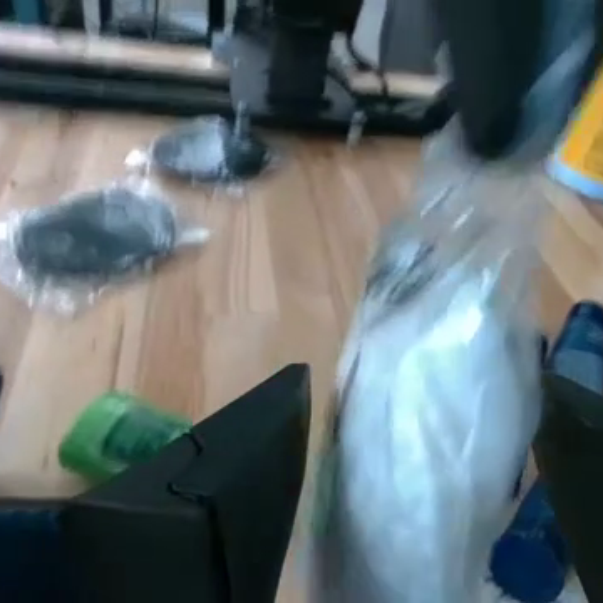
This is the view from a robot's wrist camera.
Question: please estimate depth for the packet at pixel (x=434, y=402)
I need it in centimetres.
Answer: 6.8 cm

